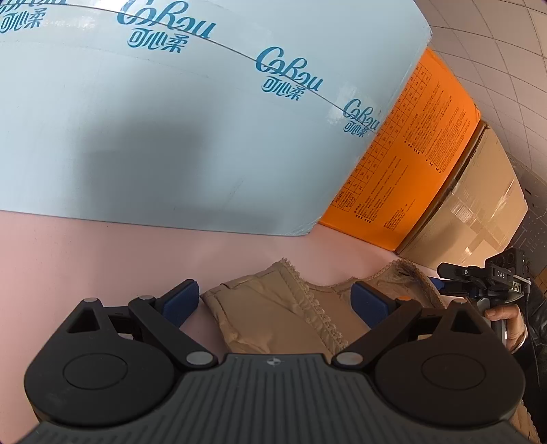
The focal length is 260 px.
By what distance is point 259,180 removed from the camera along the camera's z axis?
0.652 ft

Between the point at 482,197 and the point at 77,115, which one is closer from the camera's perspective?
the point at 77,115

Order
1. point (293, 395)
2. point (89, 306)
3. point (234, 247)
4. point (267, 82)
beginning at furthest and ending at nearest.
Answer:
point (234, 247)
point (267, 82)
point (89, 306)
point (293, 395)

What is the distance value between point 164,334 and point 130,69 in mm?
128

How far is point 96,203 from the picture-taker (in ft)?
0.469

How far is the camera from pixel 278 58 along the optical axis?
0.137 m

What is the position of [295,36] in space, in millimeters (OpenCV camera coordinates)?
(14, -118, 130)

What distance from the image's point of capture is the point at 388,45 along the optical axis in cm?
16.0

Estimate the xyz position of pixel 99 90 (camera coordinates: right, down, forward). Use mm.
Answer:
(-93, -71, 100)

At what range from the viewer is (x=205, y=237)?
0.203 m

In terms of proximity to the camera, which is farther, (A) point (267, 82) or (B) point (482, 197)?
(B) point (482, 197)

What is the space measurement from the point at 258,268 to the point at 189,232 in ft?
0.206

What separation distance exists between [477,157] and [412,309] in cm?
37.3

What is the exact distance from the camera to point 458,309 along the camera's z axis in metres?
0.077

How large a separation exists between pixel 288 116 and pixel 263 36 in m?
0.062

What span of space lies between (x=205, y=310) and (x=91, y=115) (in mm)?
132

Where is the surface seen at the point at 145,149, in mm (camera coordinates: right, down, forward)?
(-78, -45, 138)

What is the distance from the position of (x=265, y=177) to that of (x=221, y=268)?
0.078 metres

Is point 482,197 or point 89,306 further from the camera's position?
point 482,197

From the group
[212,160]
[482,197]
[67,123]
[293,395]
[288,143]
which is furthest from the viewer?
[482,197]

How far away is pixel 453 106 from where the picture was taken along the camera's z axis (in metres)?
0.267

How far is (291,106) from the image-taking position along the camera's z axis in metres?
0.166

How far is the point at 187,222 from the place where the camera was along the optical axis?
7.62 inches
